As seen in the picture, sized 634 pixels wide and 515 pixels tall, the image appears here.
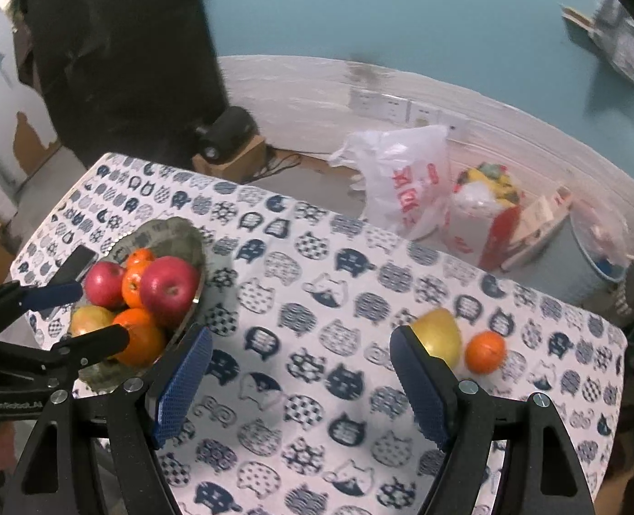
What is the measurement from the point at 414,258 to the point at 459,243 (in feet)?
1.34

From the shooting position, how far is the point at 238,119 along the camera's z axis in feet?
2.93

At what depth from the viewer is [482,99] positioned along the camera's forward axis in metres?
0.53

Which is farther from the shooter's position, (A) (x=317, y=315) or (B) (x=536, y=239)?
(B) (x=536, y=239)

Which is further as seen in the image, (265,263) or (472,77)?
(472,77)

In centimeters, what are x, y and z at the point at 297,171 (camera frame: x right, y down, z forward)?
(-6.9, -31.6, 100.3)

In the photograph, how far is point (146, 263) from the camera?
0.986 feet

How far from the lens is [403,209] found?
0.70m

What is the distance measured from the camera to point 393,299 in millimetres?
315

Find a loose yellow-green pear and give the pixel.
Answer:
[437, 334]

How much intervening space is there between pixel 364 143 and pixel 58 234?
775 mm

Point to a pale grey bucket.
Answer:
[594,258]

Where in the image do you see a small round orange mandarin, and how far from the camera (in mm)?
[485,351], 240 mm

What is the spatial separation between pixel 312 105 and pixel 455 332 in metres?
0.80

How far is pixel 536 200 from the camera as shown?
1.958ft

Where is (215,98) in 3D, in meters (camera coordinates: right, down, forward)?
(-0.365, -0.589, 0.868)

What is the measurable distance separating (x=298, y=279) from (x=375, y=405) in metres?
0.17

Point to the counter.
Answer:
(311, 281)

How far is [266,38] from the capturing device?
659 millimetres

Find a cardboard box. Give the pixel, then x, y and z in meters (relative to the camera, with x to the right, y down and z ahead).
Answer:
(244, 162), at (-0.256, -0.339, 0.939)

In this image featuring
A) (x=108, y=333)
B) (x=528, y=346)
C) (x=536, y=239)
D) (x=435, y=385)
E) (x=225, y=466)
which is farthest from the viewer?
(x=536, y=239)

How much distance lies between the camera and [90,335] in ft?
0.39
